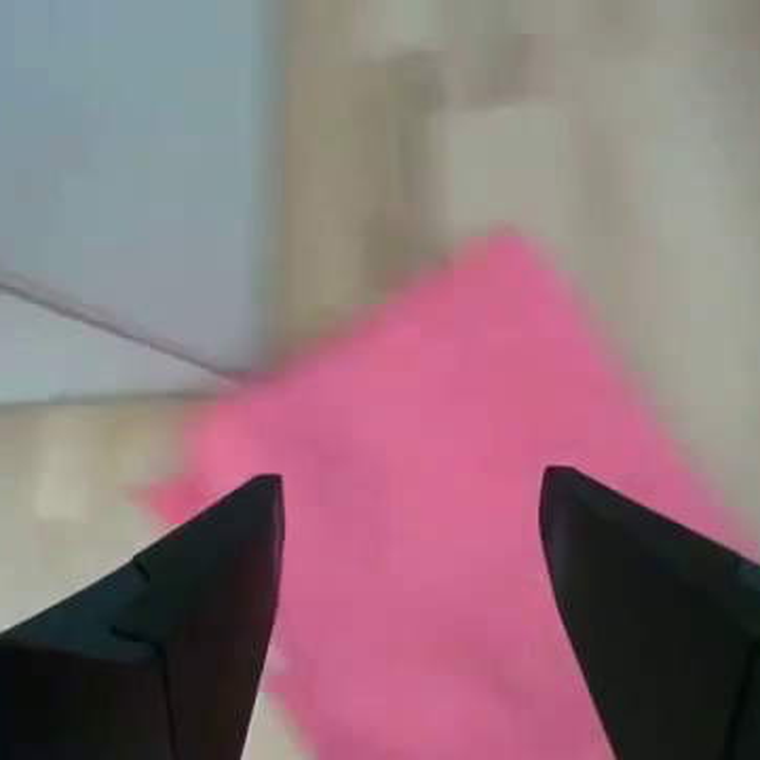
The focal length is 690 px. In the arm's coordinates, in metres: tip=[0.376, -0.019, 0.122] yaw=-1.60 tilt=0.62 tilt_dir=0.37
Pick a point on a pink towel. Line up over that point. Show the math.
Pink towel: at (459, 486)
Going straight down, the gripper lands at: (494, 525)
Gap right in the image ≈ -0.011 m
Gap up in the image ≈ 0.013 m
Image right, in the arm's axes = (cos(yaw), sin(yaw)) = (cos(-1.60), sin(-1.60)) = (-0.029, -1.000)
Image up, in the arm's axes = (-sin(yaw), cos(yaw)) = (1.000, -0.029)
Move = gap right × image right + gap up × image up = -0.011 × (-0.029, -1.000) + 0.013 × (1.000, -0.029) = (0.013, 0.011) m
Goal = tip + move = (0.376, -0.019) + (0.013, 0.011) = (0.389, -0.008) m
Length of the move = √(0.013² + 0.011²) = 0.017 m
Lined up before the move (within 0.02 m)? 0.017 < 0.02, so yes
